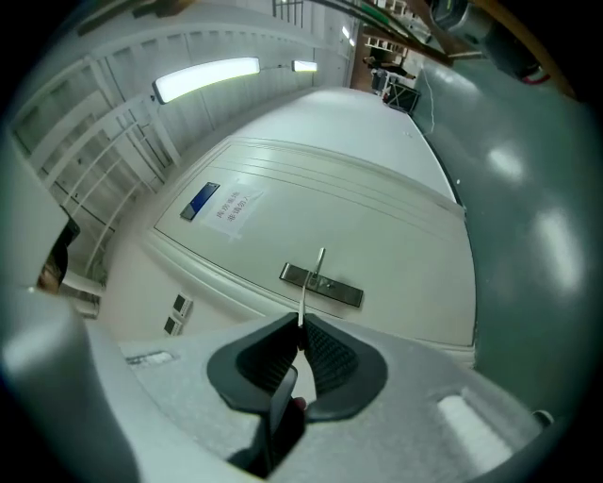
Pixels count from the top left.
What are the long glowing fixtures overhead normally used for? Lighting the room
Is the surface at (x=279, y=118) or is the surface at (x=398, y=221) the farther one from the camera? The farther one is the surface at (x=279, y=118).
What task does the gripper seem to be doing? It seems to be reaching for a handle to open a door.
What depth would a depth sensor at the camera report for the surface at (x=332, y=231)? The camera is 64.3 centimeters from the surface at (x=332, y=231).
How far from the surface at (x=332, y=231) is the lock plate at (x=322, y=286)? roughly 25.1 centimeters
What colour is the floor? Dark green
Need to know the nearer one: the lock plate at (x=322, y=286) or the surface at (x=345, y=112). The lock plate at (x=322, y=286) is closer to the camera.
